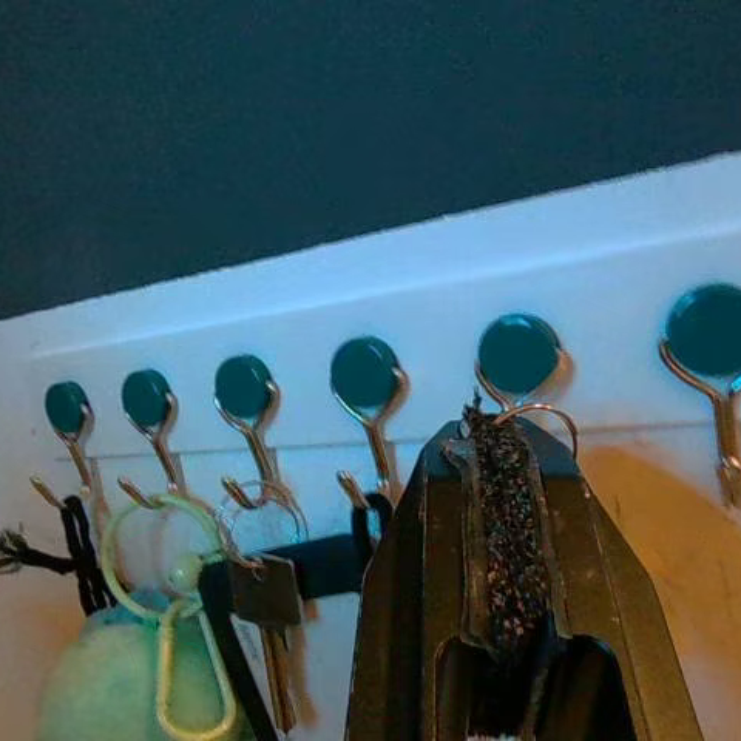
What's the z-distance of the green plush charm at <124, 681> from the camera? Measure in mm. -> About 182mm.
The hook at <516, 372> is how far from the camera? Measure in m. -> About 0.141m from the camera.
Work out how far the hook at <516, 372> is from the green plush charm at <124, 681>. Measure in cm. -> About 15.0cm.
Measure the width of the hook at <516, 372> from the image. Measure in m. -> Something like 0.021m.
